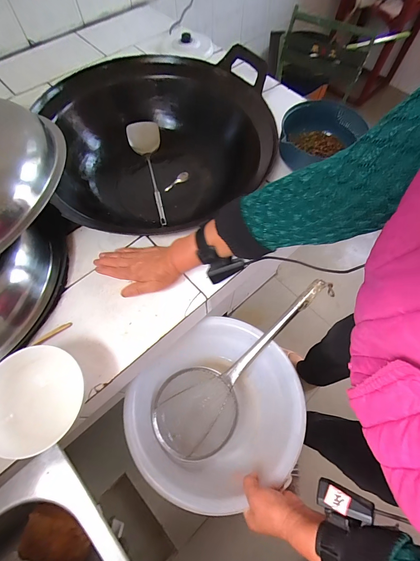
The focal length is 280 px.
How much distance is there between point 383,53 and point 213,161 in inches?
79.22

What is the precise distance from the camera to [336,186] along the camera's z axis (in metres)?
0.277

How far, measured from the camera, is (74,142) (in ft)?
2.360

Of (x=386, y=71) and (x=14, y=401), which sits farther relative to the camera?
(x=386, y=71)

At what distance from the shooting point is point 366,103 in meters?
2.241

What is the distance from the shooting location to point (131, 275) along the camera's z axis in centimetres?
50.3

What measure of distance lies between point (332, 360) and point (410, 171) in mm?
688

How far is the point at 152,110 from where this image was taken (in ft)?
2.741

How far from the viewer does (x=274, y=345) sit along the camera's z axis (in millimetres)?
586

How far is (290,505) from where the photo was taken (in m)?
0.410

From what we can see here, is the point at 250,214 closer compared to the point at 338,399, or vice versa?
the point at 250,214

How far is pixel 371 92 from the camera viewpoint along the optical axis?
85.94 inches

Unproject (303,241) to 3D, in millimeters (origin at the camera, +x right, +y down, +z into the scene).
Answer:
(124, -52, 367)

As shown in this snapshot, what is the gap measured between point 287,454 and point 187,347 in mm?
279

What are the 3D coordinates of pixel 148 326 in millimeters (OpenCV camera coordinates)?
(-111, 83, 500)

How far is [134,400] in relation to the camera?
21.53 inches

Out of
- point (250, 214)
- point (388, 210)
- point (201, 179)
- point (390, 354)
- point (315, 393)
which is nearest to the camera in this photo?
point (390, 354)

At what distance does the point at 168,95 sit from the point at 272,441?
943 millimetres

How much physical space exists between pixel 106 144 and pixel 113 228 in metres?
0.374

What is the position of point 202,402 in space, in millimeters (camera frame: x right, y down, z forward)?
(-17, 266, 608)

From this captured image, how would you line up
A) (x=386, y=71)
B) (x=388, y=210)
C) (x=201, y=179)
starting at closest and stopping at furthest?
(x=388, y=210)
(x=201, y=179)
(x=386, y=71)

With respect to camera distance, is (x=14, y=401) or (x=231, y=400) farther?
(x=231, y=400)

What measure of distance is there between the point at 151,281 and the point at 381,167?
36.5 cm
